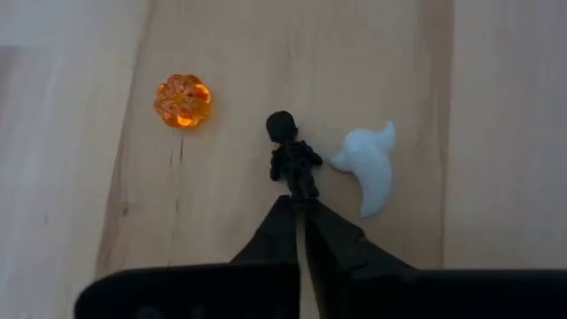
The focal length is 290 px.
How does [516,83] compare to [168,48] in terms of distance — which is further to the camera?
[168,48]

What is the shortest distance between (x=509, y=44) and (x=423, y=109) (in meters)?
0.04

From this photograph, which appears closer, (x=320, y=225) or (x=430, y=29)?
(x=320, y=225)

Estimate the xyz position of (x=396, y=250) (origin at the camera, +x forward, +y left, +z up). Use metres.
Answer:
(0.104, -0.040, -0.032)

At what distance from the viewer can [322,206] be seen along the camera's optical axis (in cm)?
9.5

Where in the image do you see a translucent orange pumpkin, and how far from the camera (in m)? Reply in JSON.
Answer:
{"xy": [183, 99], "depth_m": 0.118}

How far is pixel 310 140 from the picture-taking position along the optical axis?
114mm

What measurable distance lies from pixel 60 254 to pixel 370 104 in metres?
0.15

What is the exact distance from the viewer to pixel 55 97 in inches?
5.34

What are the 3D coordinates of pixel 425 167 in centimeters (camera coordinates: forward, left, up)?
(10.6, -5.2, -0.2)

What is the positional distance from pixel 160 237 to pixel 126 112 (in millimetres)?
59

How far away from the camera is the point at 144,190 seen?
0.400 ft

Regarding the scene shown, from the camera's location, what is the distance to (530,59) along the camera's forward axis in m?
0.11

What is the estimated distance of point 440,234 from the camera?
0.10 m

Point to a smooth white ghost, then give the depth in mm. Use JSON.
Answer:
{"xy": [368, 166], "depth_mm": 109}

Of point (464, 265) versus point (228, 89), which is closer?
point (464, 265)

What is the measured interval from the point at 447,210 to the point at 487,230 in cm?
1.5

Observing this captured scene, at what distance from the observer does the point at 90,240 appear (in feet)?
0.40

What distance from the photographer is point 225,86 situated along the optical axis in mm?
123
